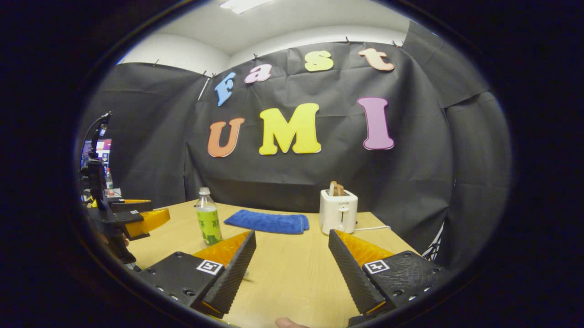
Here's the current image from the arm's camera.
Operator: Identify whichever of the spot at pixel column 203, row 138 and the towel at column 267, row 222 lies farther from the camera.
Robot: the spot at pixel column 203, row 138
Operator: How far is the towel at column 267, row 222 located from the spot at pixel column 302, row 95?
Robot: ~80.0 cm
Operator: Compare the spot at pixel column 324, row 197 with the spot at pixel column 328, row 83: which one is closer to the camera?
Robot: the spot at pixel column 324, row 197
